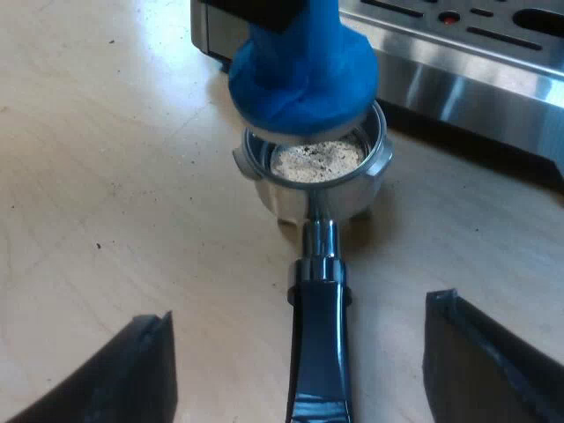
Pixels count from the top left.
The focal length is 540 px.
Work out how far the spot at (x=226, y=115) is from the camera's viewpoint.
Estimated at 0.333 m.
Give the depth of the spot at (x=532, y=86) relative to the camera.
About 0.237 m from the camera.
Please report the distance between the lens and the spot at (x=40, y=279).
Estimated at 0.271 m.
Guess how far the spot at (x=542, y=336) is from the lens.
Roughly 0.221 m from the viewpoint.
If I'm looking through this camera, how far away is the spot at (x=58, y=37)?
It's 0.415 m away.
